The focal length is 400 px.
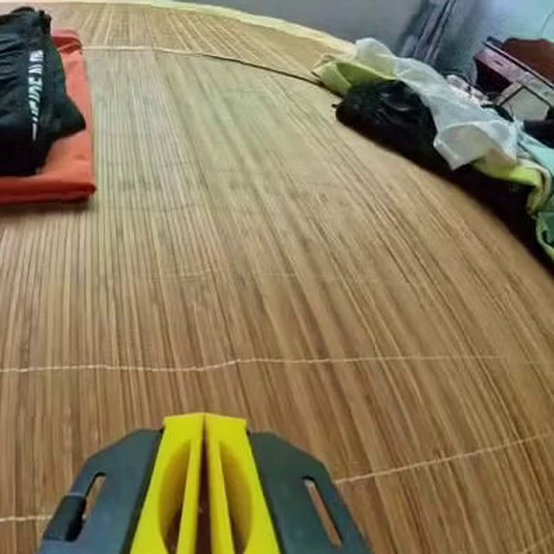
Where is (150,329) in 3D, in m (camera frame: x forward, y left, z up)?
(0.206, 0.068, -0.026)

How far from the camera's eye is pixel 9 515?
10.7cm

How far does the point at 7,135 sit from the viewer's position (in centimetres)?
24.3

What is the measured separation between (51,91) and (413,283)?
0.347 m

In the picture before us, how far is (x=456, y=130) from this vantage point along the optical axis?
1.949ft

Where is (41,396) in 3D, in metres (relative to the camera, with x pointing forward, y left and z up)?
(0.152, 0.107, -0.048)

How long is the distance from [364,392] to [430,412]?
2.01 inches

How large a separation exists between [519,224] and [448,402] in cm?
45.5

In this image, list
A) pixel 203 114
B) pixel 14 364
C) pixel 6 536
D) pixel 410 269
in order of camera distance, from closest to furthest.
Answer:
pixel 6 536, pixel 14 364, pixel 410 269, pixel 203 114

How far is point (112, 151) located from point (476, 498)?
38.3 centimetres

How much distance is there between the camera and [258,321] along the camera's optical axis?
0.239 metres

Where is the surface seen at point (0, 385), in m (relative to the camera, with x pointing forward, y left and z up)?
(0.148, 0.127, -0.041)

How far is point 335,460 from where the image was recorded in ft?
0.612

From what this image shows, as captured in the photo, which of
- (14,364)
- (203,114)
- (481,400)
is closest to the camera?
(14,364)

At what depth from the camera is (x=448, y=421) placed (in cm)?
24.0

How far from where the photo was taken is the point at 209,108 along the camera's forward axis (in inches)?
18.66

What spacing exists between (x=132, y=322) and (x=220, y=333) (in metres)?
0.050

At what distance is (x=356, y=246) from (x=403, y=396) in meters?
0.145

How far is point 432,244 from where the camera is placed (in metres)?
0.414

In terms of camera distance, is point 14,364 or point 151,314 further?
point 151,314

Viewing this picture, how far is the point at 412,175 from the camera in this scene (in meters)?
0.549

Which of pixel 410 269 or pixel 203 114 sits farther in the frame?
pixel 203 114
